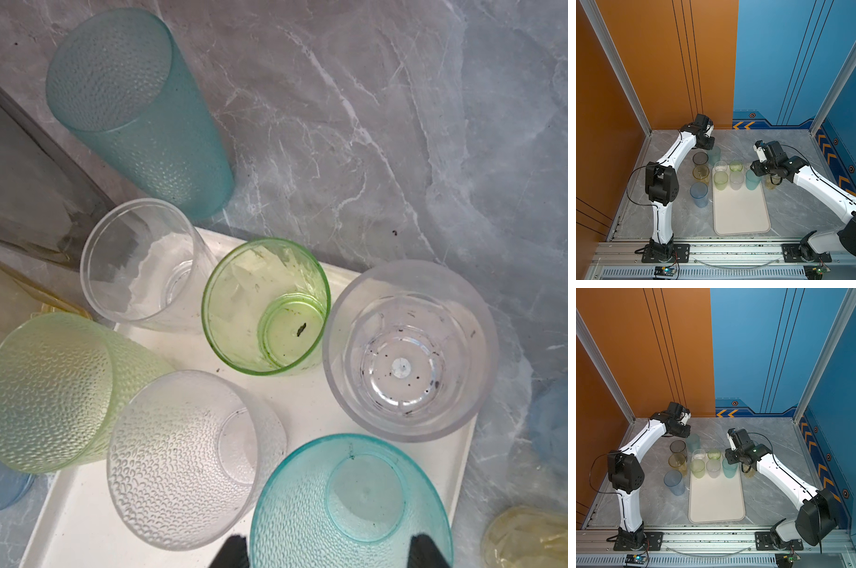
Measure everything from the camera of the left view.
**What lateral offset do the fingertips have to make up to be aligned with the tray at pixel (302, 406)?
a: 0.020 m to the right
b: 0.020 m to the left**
b

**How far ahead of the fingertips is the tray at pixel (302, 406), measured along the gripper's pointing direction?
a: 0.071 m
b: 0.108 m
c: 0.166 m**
c

